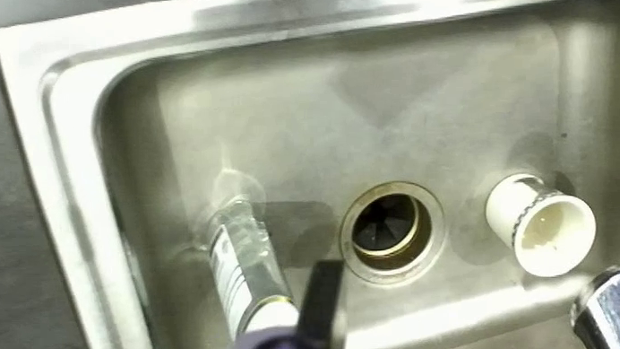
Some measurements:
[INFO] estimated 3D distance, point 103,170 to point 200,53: 104 millimetres
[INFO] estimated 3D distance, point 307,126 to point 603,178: 297 millimetres
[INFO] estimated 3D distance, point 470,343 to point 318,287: 592 millimetres
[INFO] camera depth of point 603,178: 624 millimetres
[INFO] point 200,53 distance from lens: 470 millimetres
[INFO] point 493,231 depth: 668 millimetres
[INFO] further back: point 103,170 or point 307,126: point 307,126
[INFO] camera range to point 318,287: 141 millimetres
